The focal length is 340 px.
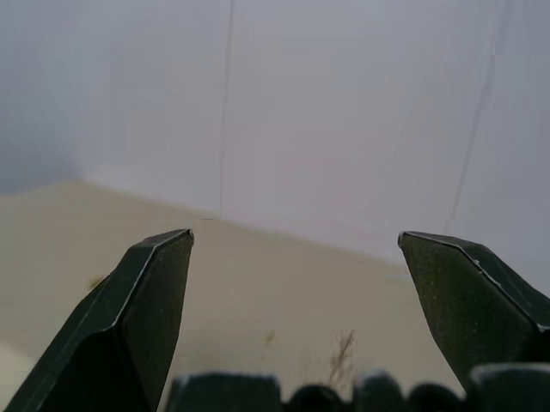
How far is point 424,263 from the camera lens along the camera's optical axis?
90 mm

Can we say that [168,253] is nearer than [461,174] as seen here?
Yes

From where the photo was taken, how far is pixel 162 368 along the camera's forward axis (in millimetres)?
73

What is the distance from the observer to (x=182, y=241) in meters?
0.09

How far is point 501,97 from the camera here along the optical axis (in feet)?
1.49

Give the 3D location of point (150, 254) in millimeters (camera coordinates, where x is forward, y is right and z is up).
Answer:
(74, -26, -11)

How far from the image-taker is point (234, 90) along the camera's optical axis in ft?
1.98

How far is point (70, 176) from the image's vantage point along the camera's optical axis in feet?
2.71

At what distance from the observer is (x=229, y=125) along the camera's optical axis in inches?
24.38

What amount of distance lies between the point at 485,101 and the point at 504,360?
19.74 inches

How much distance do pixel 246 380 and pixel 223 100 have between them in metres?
0.61

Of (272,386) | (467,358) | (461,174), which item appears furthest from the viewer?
(461,174)

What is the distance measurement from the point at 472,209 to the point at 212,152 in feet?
1.46

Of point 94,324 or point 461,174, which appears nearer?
point 94,324

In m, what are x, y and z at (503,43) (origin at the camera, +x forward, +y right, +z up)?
(0.441, 0.305, 0.213)

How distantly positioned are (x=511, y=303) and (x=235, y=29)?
618 mm

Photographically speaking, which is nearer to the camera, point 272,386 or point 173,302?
point 272,386

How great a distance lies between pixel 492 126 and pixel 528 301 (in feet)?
1.63

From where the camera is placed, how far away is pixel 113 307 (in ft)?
0.20

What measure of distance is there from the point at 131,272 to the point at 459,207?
0.53m

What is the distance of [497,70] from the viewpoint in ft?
1.47

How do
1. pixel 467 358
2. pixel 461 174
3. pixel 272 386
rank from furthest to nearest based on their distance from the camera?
pixel 461 174, pixel 467 358, pixel 272 386

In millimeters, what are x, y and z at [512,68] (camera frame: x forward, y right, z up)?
(442, 318, 181)
